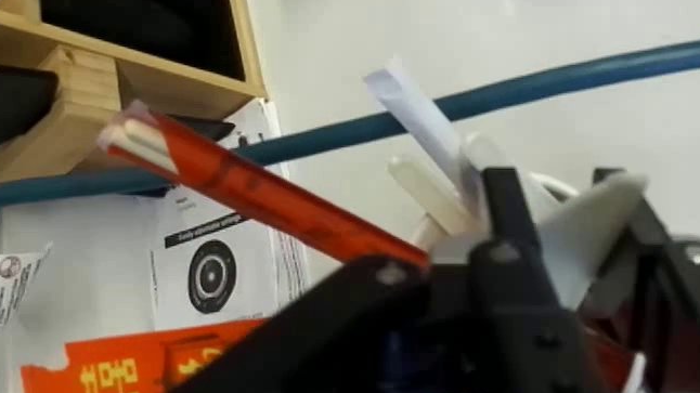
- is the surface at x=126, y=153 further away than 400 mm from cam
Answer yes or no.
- No
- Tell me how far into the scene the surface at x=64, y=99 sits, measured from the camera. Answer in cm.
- 38.4 cm
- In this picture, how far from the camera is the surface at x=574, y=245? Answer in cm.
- 15.0 cm
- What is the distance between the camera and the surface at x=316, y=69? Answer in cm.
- 46.9 cm
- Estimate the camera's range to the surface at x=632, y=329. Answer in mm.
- 140 mm
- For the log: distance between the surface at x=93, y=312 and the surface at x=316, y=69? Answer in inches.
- 8.1 in
